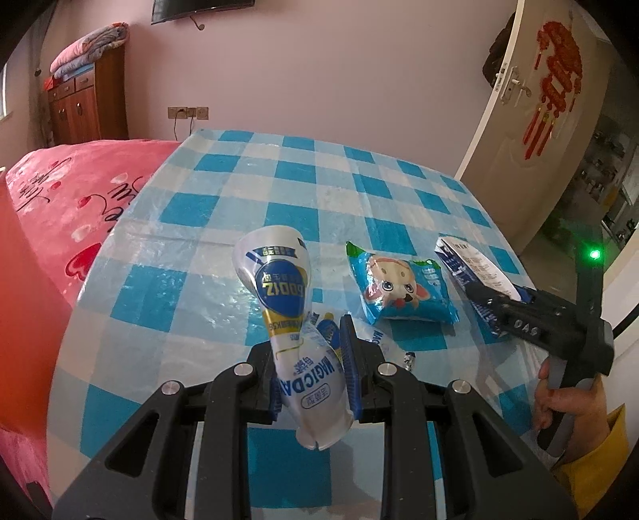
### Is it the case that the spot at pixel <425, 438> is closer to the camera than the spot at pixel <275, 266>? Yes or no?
Yes.

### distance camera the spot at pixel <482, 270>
22.4 cm.

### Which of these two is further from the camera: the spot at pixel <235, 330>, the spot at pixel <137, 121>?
The spot at pixel <137, 121>.

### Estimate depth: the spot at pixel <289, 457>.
11.2 cm.

